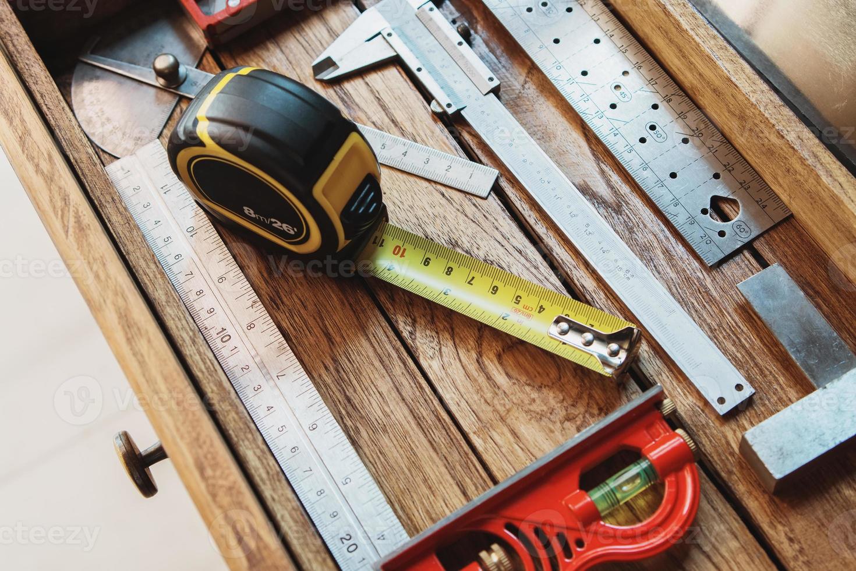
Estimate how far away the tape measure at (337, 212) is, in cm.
58.7
